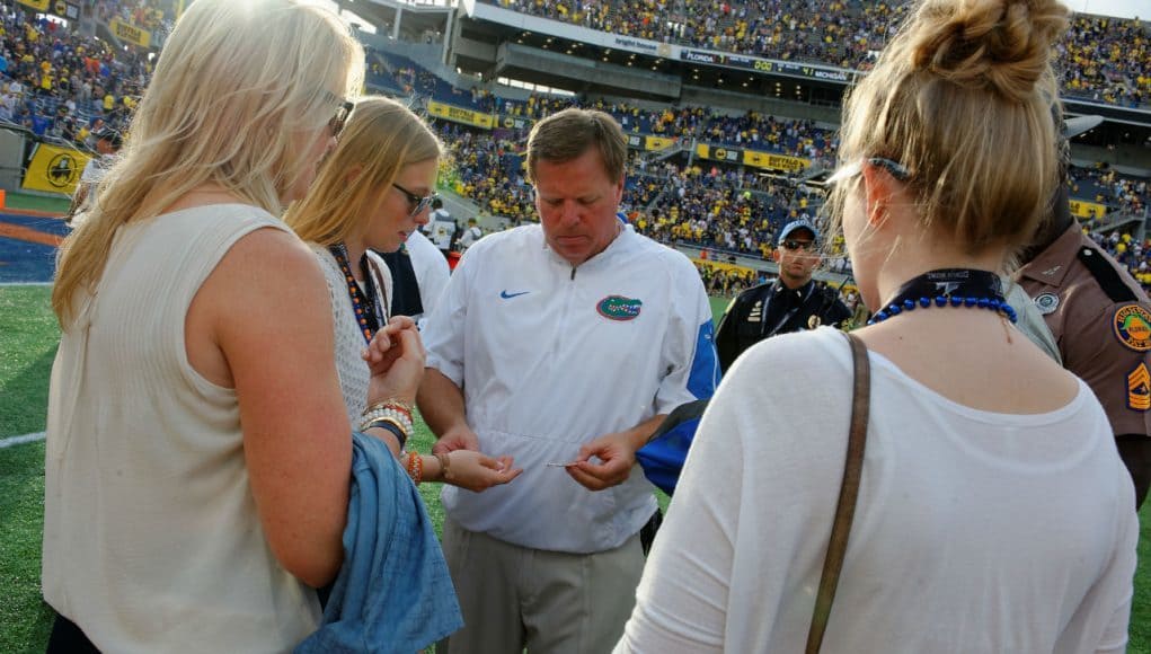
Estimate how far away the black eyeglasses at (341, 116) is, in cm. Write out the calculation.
Opposite edges: (349, 100), (331, 136)
Actual span ~ 7.5 cm
Span in pixels = sqrt((349 - 331)**2 + (136 - 100)**2) = 40 px
Focal length ~ 780 px
Distance from the camera = focal length * actual span / span in pixels = 780 * 7.5 / 40 = 146.2 cm
